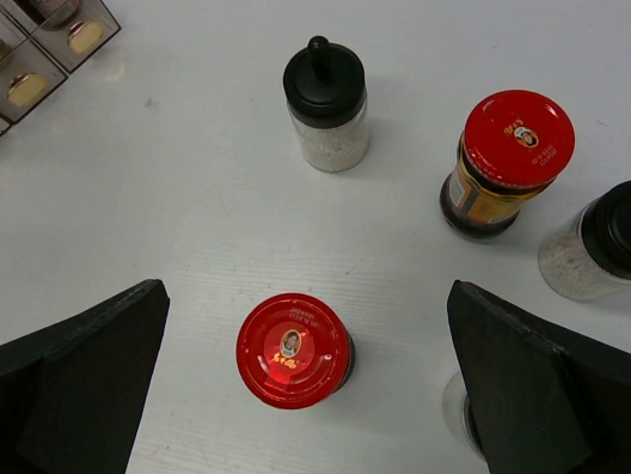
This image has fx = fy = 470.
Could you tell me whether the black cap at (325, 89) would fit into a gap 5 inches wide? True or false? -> true
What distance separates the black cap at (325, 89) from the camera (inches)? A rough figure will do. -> 13
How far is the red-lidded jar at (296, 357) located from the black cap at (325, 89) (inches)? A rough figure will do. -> 7
